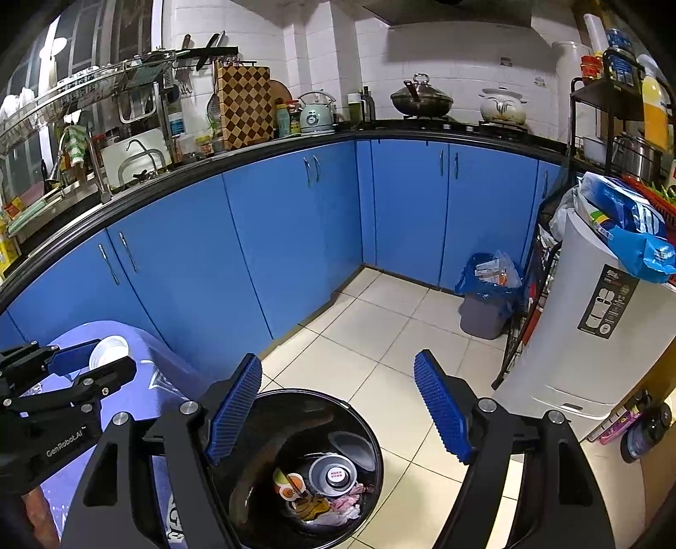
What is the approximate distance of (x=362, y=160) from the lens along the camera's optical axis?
113.6 cm

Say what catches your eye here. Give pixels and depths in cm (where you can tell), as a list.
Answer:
- bin [262,490]: 34.9 cm
- bottle [107,352]
- grey lid [334,475]: 35.0 cm

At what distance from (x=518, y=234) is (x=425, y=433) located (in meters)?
0.842

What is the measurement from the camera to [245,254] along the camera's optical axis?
0.814m

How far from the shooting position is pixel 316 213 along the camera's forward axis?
1019 millimetres

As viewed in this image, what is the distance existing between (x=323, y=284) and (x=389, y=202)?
0.501 meters

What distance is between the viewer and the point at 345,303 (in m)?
1.288

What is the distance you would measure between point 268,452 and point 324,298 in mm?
892

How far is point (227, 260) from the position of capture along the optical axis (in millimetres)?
764

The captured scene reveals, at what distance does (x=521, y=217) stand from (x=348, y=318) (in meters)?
0.886

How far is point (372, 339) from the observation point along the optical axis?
3.522 ft

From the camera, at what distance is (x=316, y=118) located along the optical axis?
1.172 meters

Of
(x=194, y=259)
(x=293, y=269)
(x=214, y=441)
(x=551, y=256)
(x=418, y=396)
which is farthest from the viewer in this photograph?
(x=293, y=269)

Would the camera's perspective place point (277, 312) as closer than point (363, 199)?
Yes

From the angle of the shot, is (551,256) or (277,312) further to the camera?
(277,312)

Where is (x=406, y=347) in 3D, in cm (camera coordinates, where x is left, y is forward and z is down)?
(-28.1, 101.4, 24.9)

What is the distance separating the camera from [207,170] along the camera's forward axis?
2.006ft

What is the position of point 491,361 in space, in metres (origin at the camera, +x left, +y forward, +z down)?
(-0.617, 0.883, 0.300)
